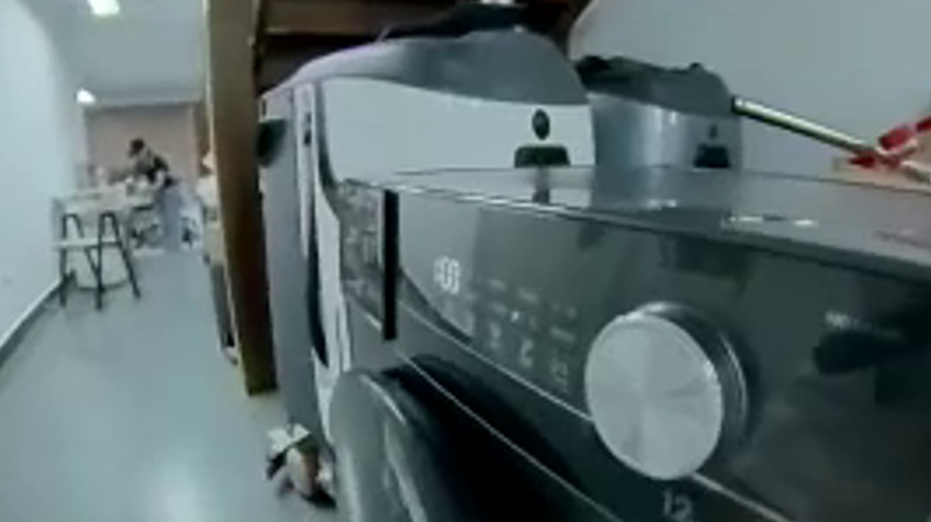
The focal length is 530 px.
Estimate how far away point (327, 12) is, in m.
1.611
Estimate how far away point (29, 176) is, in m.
2.785
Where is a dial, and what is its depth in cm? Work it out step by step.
Position in the image: (666, 390)
Edge pixels: (627, 312), (705, 468)
Span in the image = √((705 - 627)² + (468 - 312)²) = 174 px
Real span ≈ 6.4 cm
Depth = focal length · real span / span in the image = 530 · 6.4 / 174 = 19.5 cm
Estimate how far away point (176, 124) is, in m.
3.925
